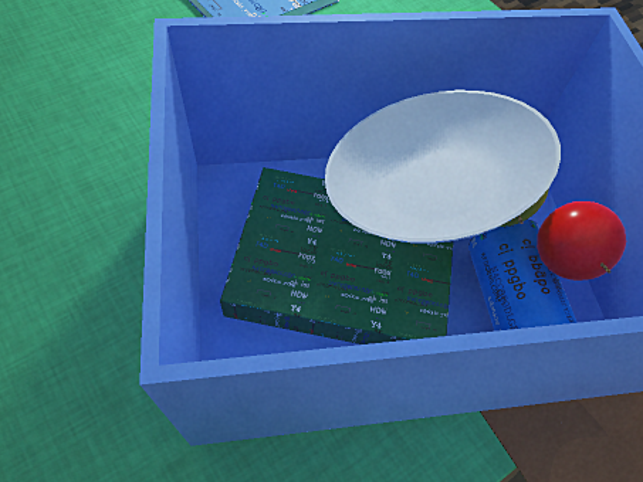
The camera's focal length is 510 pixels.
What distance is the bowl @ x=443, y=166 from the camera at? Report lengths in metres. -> 0.427 m.
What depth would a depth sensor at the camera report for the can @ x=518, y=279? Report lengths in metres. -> 0.434 m.
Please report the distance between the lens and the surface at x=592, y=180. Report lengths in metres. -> 0.498 m.
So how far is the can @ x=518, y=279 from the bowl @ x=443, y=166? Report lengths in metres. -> 0.116 m.
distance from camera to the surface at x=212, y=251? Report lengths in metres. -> 0.501 m.
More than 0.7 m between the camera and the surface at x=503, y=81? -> No.
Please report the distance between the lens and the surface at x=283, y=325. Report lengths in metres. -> 0.455 m.
